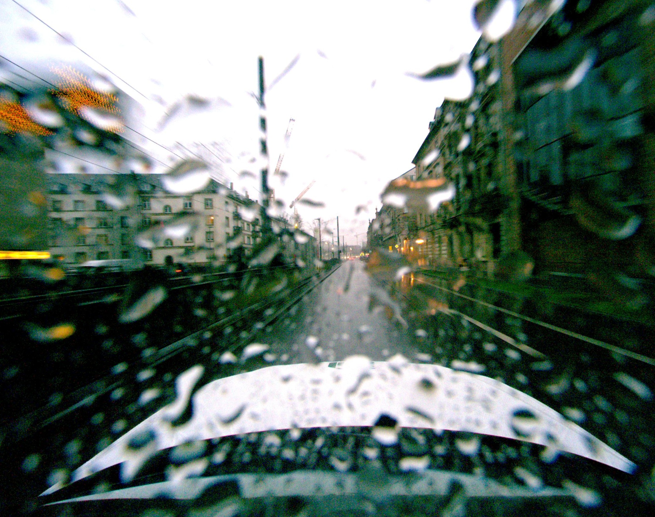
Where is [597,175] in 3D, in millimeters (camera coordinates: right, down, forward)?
(10336, -3151, 10055)

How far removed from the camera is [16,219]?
100 ft

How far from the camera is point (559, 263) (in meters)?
14.6

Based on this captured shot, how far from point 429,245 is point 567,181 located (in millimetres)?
23649

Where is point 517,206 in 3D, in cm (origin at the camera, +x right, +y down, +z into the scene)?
(1012, -273, 1431)

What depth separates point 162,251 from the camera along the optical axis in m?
55.4

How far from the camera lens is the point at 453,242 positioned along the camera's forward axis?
90.6ft

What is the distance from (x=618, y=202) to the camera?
9.67m

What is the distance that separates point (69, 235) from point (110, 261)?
67.9 metres

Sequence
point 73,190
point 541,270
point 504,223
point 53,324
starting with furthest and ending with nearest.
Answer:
point 73,190
point 504,223
point 541,270
point 53,324

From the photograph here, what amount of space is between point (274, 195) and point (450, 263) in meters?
24.0

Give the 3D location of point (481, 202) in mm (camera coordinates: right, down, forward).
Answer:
(7623, -2734, 13365)

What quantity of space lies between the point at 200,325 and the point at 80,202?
67.2 metres

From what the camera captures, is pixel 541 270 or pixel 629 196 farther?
pixel 541 270

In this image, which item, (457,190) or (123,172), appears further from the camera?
(457,190)

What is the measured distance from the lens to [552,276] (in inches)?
555

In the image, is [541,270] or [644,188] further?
[541,270]

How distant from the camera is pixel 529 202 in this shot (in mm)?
16307

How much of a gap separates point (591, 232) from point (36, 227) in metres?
47.6

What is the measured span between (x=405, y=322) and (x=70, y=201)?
69320 millimetres

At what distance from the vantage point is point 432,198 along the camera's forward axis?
34.5 m

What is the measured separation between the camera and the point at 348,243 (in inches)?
2371

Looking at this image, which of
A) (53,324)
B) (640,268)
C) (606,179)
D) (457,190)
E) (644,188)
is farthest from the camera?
(457,190)
